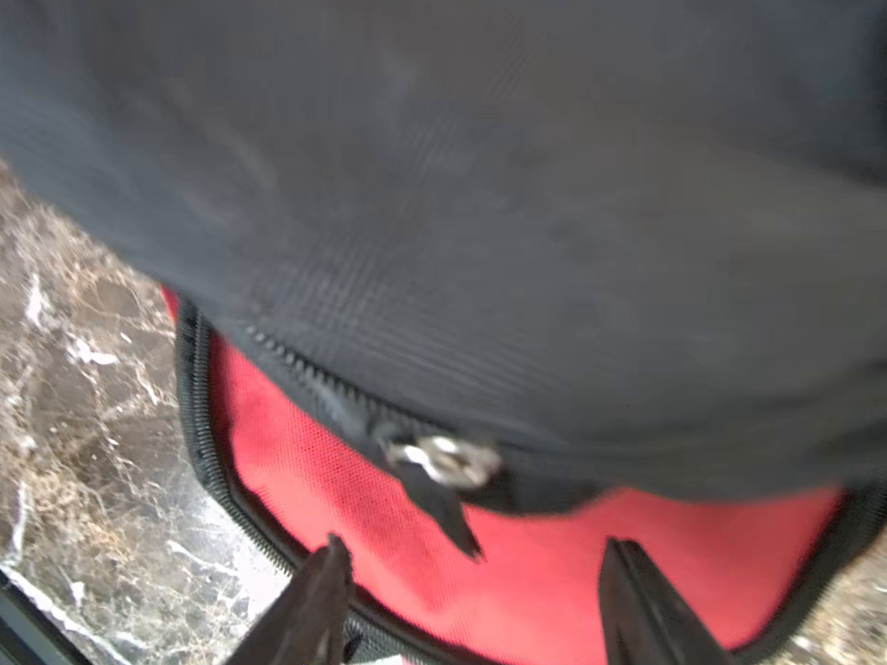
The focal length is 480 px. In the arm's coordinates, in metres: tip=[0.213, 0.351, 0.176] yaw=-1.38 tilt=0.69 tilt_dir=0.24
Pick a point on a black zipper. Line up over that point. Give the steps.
Black zipper: at (381, 634)
Going straight down, the gripper lands at: (492, 471)
Offset right in the image ≈ -0.036 m
Offset up in the image ≈ -0.039 m
Image right, in the arm's axes = (cos(yaw), sin(yaw)) = (cos(-1.38), sin(-1.38)) = (0.190, -0.982)
Image up, in the arm's axes = (-sin(yaw), cos(yaw)) = (0.982, 0.190)
Move = offset right × image right + offset up × image up = -0.036 × (0.190, -0.982) + (-0.039) × (0.982, 0.190) = (-0.045, 0.028) m
New position = tip + move = (0.213, 0.351) + (-0.045, 0.028) = (0.168, 0.379) m
Distance to move = √((-0.045)² + 0.028²) = 0.053 m
Lined up before the move (within 0.02 m)? 0.053 ≥ 0.02, so no
